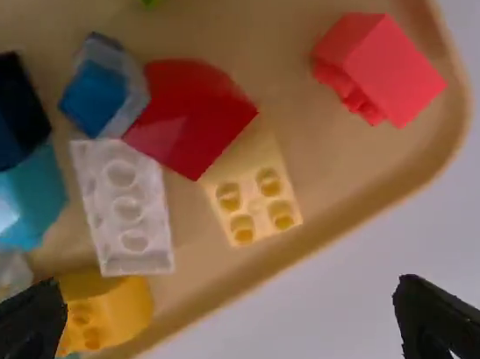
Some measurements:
**How far should I advance the hand so its fingertips are level with the white block located at (123, 212)? Report lengths in inches. Use a full sentence.**
The approach depth from the fingertips to the white block located at (123, 212) is about 2.1 inches.

**How far should I advance the hand so its fingertips are level with the pale yellow block located at (252, 199)? Report lengths in inches. Use a full sentence.**
The approach depth from the fingertips to the pale yellow block located at (252, 199) is about 2.0 inches.

**How far should I advance the hand so its fingertips are level with the deeper yellow block located at (118, 309)? Report lengths in inches. Use a full sentence.**
The approach depth from the fingertips to the deeper yellow block located at (118, 309) is about 1.8 inches.

**How far should I advance the hand so its fingertips are level with the bright red block located at (388, 66)? Report lengths in inches. Use a full sentence.**
The approach depth from the fingertips to the bright red block located at (388, 66) is about 1.6 inches.

**How far should I advance the hand so its fingertips are level with the dark red block located at (191, 120)? Report lengths in inches. Use a full sentence.**
The approach depth from the fingertips to the dark red block located at (191, 120) is about 1.4 inches.

**Do I correct left or right to get aligned with the dark red block located at (191, 120)? Use a full sentence.**
For alignment with the dark red block located at (191, 120), the direction of travel is left.

**How much should the claw move across and up or down to aim at the bright red block located at (388, 66)? Report lengths in inches. Use a full sentence.**
To face the bright red block located at (388, 66) head-on, the hand should translate 2.0 inches right and 2.2 inches up.

**Need the vertical delta between the gripper's pointing axis and the dark red block located at (191, 120) in tool coordinates. Report lengths in inches. Use a full sentence.**
The up/down offset of the dark red block located at (191, 120) from the tool axis, in the end effector's frame, is 1.6 inches up.

